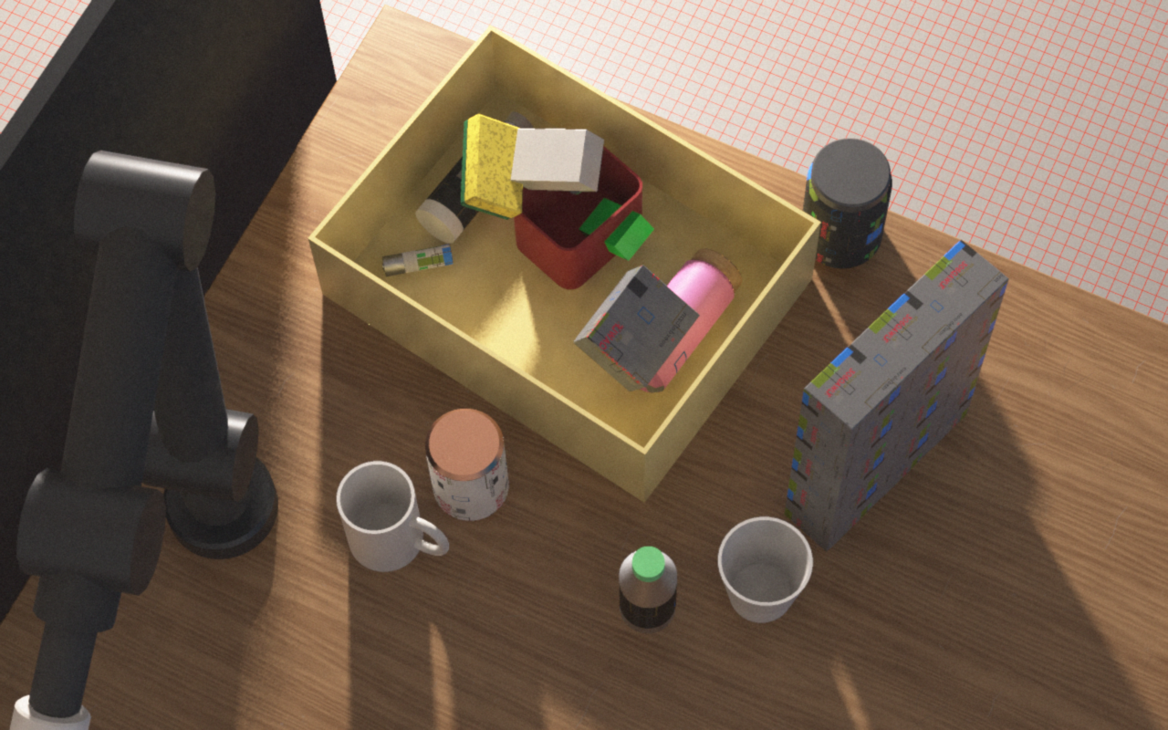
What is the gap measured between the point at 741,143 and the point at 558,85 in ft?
3.05

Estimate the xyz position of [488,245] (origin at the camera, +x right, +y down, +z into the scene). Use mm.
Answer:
(-98, -123, 2451)

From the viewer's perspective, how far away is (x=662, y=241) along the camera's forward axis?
245.0cm

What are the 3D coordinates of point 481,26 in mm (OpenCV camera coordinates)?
(-147, -485, 3415)

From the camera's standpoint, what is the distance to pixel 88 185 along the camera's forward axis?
1870 millimetres

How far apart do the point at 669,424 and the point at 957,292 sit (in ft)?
1.02

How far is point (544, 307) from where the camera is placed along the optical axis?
2419 millimetres

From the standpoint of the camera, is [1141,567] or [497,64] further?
[497,64]

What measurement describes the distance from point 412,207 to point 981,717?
0.78 meters

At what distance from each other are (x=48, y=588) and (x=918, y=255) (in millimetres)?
1017

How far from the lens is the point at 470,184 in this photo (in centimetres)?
233.4

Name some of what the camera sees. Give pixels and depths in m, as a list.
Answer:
- battery [417, 260]: 2.423 m
- sponge [490, 168]: 2.345 m

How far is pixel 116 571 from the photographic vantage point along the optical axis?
179.1cm

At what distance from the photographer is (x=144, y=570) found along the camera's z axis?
1.83 m

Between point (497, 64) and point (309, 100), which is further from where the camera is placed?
point (309, 100)

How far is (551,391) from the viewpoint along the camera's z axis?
2.25 metres

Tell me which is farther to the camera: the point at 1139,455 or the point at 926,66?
the point at 926,66

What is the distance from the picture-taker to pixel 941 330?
2.08 meters
